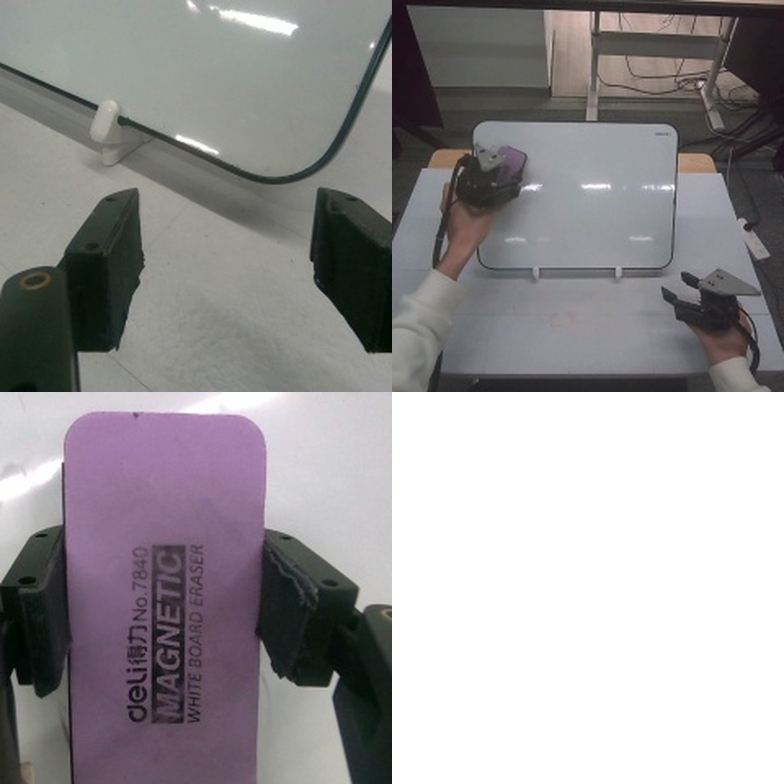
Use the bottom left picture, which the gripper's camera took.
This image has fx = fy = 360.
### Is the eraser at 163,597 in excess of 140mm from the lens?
No.

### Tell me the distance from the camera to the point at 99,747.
98mm.

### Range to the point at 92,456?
87mm.

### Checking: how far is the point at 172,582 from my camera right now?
98mm.

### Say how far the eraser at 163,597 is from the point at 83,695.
35mm.

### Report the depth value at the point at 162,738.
102mm.

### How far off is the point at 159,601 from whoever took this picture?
98mm.

